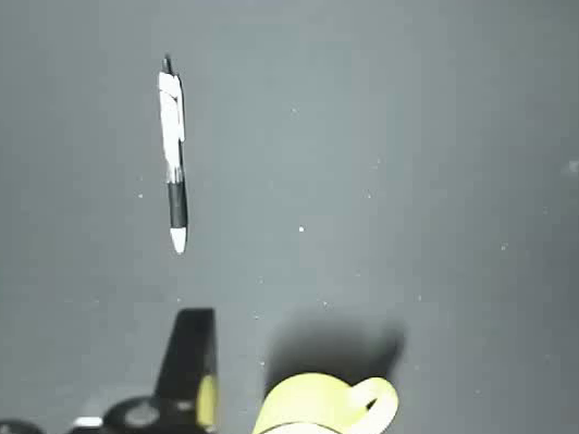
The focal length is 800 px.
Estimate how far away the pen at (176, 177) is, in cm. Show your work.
Physical size ≈ 14.4 cm
Endpoints: (167, 54), (182, 253)
Size in pixels = sqrt((182 - 167)^2 + (253 - 54)^2) = 200 px
Depth = focal length * physical size / size in pixels = 800 * 14.4 / 200 = 57.6 cm
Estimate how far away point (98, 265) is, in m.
0.612
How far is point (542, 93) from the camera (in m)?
0.528
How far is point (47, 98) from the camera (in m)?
0.573
